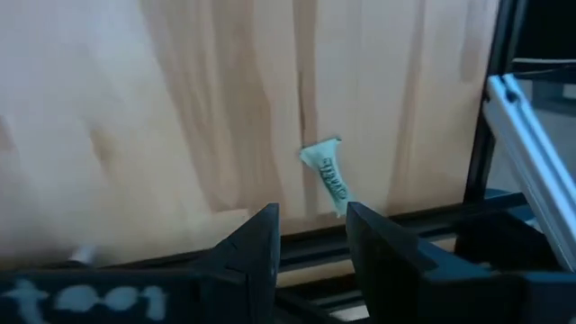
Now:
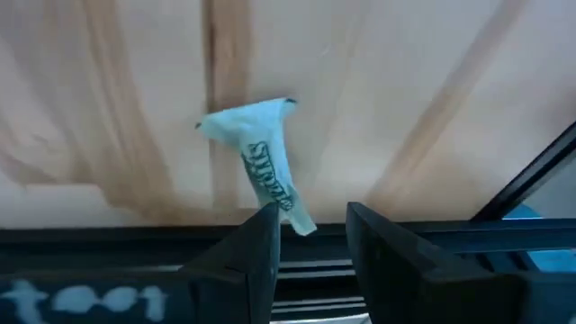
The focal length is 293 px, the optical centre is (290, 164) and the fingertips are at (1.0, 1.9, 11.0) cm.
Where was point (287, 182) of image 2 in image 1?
[343, 182]
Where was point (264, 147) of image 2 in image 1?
[329, 160]
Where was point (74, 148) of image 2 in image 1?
[240, 185]
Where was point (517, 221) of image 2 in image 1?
[494, 198]
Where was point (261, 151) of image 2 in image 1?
[328, 162]
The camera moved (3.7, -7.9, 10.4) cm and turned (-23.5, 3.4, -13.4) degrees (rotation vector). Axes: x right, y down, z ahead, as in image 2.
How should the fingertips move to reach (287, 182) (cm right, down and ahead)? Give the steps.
In image 1: (343, 182)
Lens distortion: small
With the camera's turn undone = (343, 182) rotated by (23.5, -3.4, 13.4) degrees = (336, 70)
Shift in y = 70 - 182 = -112 px
Pixels from centre = 70 - 164 = -94 px
Depth = (focal length * move down - pixels from centre * move ahead) / shift = (293 * (-7.9) - (-94) * 10.4) / (-112) = (-2314.7 - (-977.6)) / (-112) = -1337.1 / (-112) = 11.9 cm
Right of the camera = (x - centre x) * depth / focal length = (287 - 290) * 11.9 / 293 = -0.1 cm
Down from the camera = (y - centre y) * depth / focal length = (182 - 164) * 11.9 / 293 = 0.7 cm
From the fingertips = (right, down, depth) - fingertips = (-0.1, 0.7, 11.9) - (1.0, 1.9, 11.0) = (-1.1, -1.2, 0.9) cm
Would closing now pinch that exact spot? maybe
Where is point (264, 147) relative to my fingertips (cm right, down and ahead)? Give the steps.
In image 1: (329, 160)
Lens distortion: small
With the camera's turn undone = (329, 160) rotated by (23.5, -3.4, 13.4) degrees = (329, 42)
Shift in y = 42 - 147 = -105 px
Pixels from centre = 42 - 164 = -122 px
Depth = (focal length * move down - pixels from centre * move ahead) / shift = (293 * (-7.9) - (-122) * 10.4) / (-105) = (-2314.7 - (-1268.8)) / (-105) = -1045.9 / (-105) = 10.0 cm
Right of the camera = (x - centre x) * depth / focal length = (264 - 290) * 10.0 / 293 = -0.9 cm
Down from the camera = (y - centre y) * depth / focal length = (147 - 164) * 10.0 / 293 = -0.6 cm
From the fingertips = (right, down, depth) - fingertips = (-0.9, -0.6, 10.0) - (1.0, 1.9, 11.0) = (-1.9, -2.5, -1.0) cm
Would closing now pinch that exact spot? no
